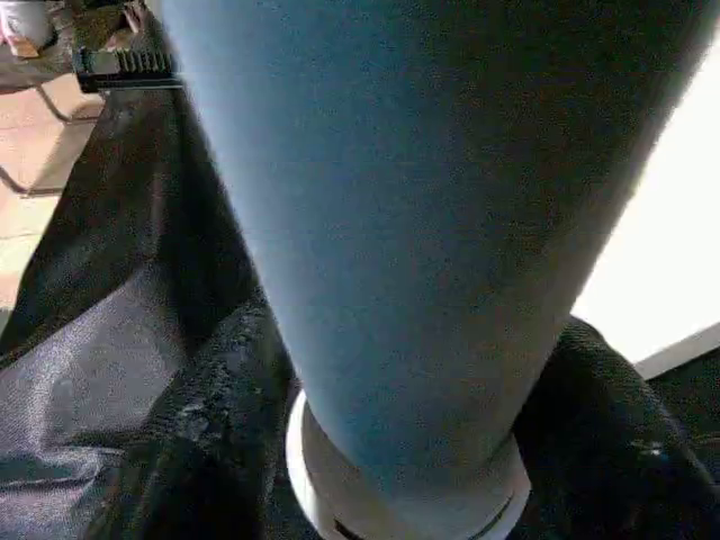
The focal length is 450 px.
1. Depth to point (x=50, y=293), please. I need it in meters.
0.182
